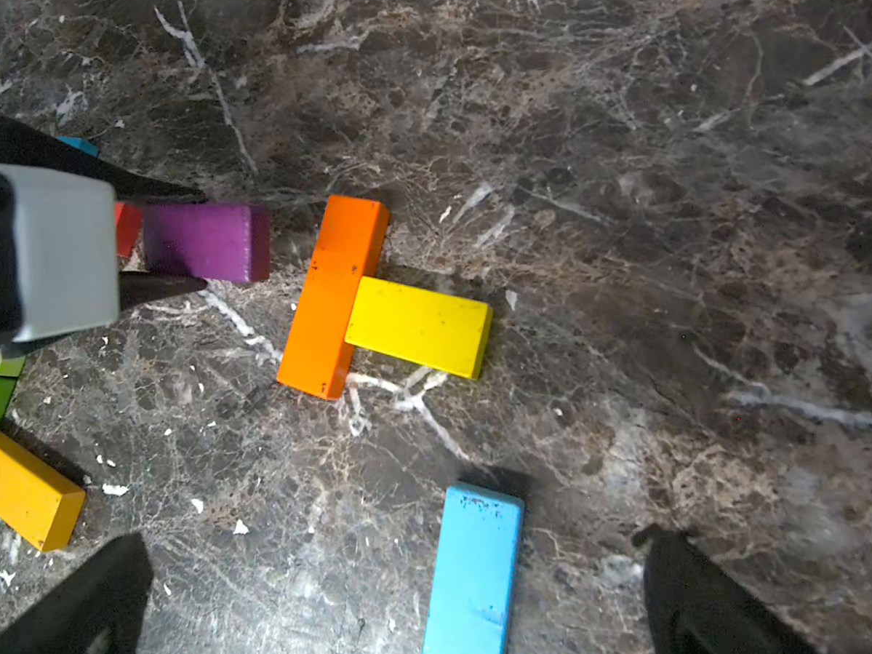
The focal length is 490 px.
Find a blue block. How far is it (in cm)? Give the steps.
Position in the image: (473, 587)
Edges: (430, 592), (511, 603)
Apparent size = sqrt((511 - 430)^2 + (603 - 592)^2) = 82 px
Actual size ≈ 3.0 cm
Depth = focal length * actual size / apparent size = 490 * 3.0 / 82 = 17.9 cm
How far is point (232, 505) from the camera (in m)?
0.24
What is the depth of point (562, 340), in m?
0.20
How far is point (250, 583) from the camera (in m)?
0.23
